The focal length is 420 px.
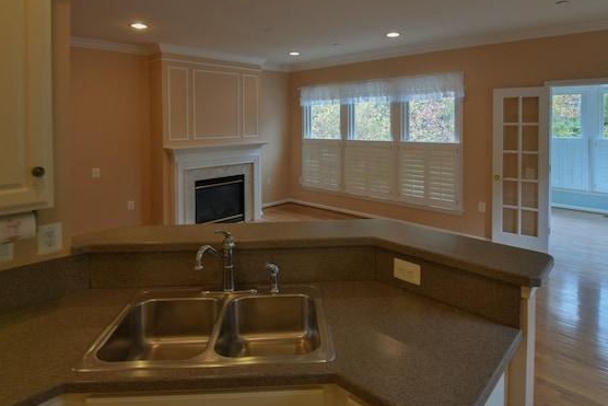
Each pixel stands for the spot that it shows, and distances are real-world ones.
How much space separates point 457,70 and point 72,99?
4.82m

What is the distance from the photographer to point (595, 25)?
14.4 feet

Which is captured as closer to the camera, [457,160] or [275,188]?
[457,160]

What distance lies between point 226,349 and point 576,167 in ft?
27.6

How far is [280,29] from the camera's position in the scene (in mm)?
4713

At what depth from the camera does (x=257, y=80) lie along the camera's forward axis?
6.82 meters

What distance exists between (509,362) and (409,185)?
5.10m

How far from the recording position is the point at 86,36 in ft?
16.6

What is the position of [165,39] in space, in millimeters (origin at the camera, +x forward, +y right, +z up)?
(5232, -1692, 1994)

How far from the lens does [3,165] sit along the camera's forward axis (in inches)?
48.1

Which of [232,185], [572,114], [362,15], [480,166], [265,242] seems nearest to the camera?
[265,242]

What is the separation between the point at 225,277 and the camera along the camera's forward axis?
1683 millimetres

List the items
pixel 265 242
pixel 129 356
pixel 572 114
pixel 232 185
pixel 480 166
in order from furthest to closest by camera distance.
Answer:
pixel 572 114, pixel 232 185, pixel 480 166, pixel 265 242, pixel 129 356

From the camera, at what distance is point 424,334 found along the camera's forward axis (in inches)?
52.2

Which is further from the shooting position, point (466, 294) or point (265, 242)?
point (265, 242)

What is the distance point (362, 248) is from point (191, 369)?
36.0 inches

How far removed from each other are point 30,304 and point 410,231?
155 cm

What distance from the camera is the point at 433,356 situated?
46.7 inches

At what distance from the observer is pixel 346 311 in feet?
4.94

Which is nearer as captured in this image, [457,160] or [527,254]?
[527,254]

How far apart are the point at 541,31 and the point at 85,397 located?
543cm

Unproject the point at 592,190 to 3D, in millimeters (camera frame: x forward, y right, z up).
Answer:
(7624, 5245, 217)

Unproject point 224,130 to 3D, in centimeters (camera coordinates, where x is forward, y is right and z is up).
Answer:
(637, -119, 108)
